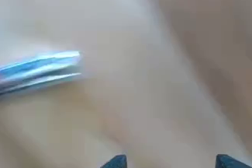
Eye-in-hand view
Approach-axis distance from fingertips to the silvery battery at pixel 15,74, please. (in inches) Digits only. 0.9
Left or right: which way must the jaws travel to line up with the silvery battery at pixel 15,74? left
